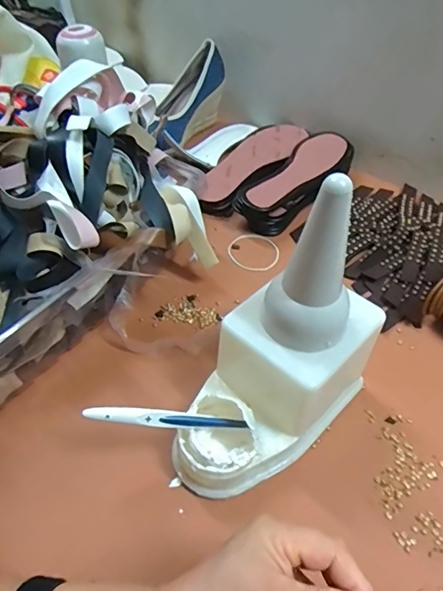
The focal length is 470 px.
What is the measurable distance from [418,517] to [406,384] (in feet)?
0.434

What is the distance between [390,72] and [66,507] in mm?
653

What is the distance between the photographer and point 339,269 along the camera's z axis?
34.5 cm

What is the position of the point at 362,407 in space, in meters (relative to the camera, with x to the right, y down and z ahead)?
(0.137, 0.109, 0.464)

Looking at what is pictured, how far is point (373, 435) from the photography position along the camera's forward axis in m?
0.447

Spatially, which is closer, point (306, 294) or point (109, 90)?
point (306, 294)

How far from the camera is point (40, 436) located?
0.426 meters

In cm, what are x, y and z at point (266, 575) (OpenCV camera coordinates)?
(2.3, 14.5, 24.2)

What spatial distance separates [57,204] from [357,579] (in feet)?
1.181

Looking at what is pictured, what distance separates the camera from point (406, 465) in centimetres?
42.8

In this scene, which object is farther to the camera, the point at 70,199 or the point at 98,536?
the point at 70,199

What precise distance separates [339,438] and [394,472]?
53 millimetres

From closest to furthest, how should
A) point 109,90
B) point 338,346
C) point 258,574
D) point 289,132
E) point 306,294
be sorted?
point 258,574 < point 306,294 < point 338,346 < point 109,90 < point 289,132

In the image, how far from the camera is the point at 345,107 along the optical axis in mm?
698

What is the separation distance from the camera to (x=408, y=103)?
0.654m

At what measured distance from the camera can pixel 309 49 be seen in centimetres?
69.3

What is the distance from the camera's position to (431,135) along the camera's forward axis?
65.6 centimetres

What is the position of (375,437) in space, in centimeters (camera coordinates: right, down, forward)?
(14.3, 13.3, 44.5)

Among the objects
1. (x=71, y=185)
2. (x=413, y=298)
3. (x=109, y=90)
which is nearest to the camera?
(x=71, y=185)

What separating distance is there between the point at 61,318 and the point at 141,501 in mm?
190

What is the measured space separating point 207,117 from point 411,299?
451 mm

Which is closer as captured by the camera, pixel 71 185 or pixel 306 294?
pixel 306 294

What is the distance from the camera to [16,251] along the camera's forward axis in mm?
420
